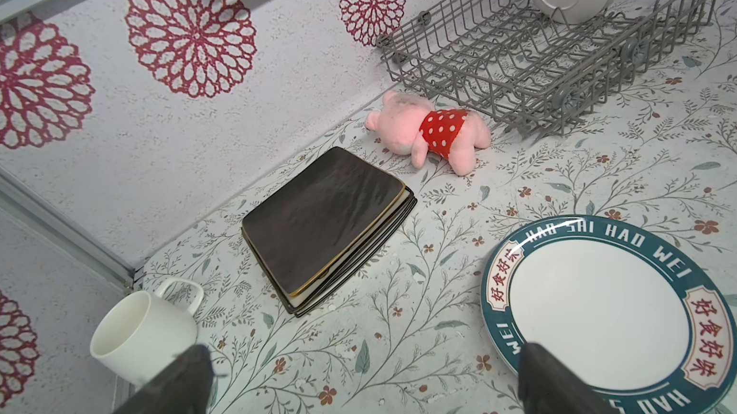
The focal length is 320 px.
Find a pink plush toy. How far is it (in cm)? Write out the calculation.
Pixel: (417, 130)
Opposite edges: (417, 167), (434, 109)
Size in the image = √((434 - 417)² + (167 - 109)²) = 60 px
Actual size ≈ 9.0 cm
Distance = focal length × actual size / size in the image = 320 × 9.0 / 60 = 48.0 cm
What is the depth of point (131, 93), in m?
0.569
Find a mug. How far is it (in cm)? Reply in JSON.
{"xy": [146, 329], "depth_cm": 38.9}
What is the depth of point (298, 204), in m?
0.494
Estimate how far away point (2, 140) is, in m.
0.508
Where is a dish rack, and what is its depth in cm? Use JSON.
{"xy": [483, 53], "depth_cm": 71.6}
